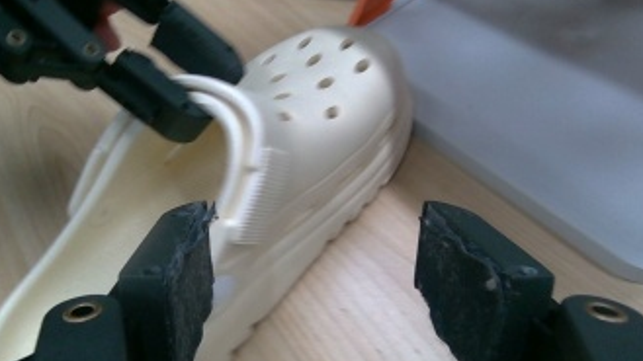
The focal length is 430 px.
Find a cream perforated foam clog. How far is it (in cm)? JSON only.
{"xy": [294, 157], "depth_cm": 17.0}
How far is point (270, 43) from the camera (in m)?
0.333
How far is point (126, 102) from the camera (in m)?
0.161
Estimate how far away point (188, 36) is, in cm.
17.3
